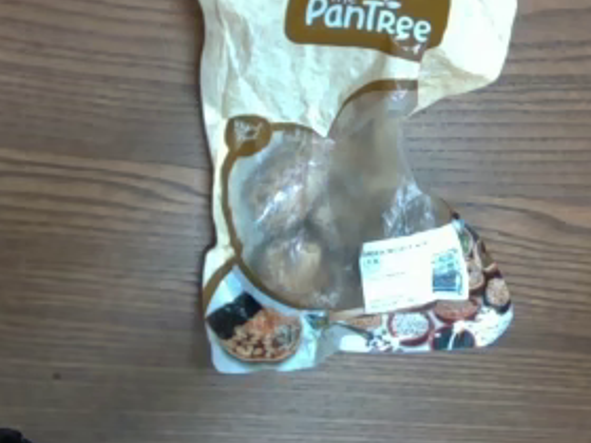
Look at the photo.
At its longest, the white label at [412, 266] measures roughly 2 inches.
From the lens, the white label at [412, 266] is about 12 inches away.
